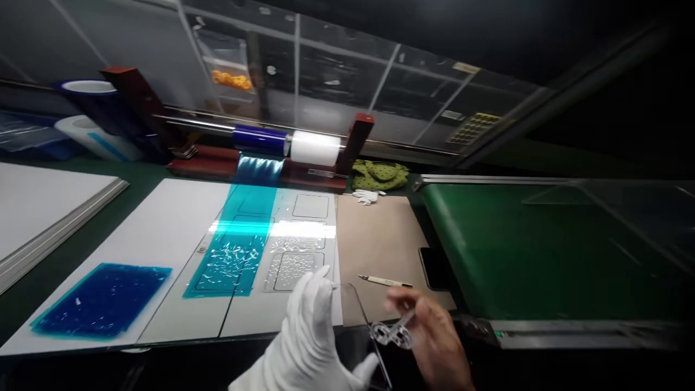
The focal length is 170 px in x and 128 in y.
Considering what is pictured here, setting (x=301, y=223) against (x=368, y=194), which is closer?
(x=301, y=223)

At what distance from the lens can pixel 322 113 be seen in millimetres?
595

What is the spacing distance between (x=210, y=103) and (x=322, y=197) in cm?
50.2

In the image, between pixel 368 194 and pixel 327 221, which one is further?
pixel 368 194

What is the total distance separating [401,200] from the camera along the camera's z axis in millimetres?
701

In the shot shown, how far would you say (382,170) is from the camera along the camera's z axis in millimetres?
720

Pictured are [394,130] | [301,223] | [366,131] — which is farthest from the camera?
[394,130]

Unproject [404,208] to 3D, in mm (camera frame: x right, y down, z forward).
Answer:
(241, 69, 672)

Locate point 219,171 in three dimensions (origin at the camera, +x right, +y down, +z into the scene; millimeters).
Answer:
(-414, -106, 554)

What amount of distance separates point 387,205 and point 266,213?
0.432m

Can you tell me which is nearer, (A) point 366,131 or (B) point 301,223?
(A) point 366,131

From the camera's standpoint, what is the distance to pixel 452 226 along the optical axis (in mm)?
425

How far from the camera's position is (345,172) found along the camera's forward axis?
0.603m

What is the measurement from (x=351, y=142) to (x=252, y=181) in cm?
33.4

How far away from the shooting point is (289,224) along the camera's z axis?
1.722ft

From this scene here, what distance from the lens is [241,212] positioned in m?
0.513

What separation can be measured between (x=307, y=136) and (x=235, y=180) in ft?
0.944

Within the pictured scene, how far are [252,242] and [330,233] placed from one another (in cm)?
21.9

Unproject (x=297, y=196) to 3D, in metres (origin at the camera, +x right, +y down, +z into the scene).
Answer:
(-0.169, 0.005, 0.607)

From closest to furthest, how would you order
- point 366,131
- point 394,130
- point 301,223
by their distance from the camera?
point 366,131
point 301,223
point 394,130

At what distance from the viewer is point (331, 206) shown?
23.97 inches

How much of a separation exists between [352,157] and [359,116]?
0.491 ft

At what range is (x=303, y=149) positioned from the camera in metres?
0.477
